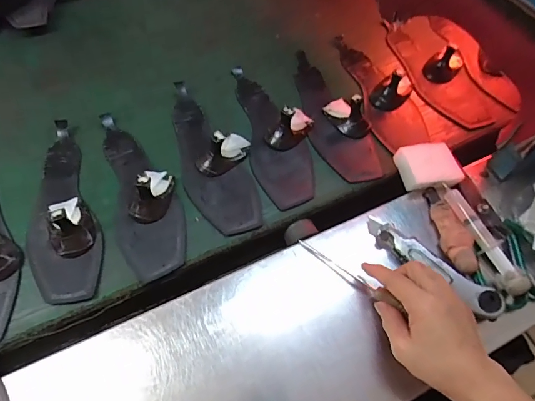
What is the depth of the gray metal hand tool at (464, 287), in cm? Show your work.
Edges: (367, 224), (503, 312)
Actual size across the line of sight ~ 18.3 cm
Size in pixels = sqrt((503 - 367)**2 + (312 - 224)**2) = 162 px
Focal length ~ 390 px
Depth = focal length * actual size / size in pixels = 390 * 18.3 / 162 = 44.1 cm
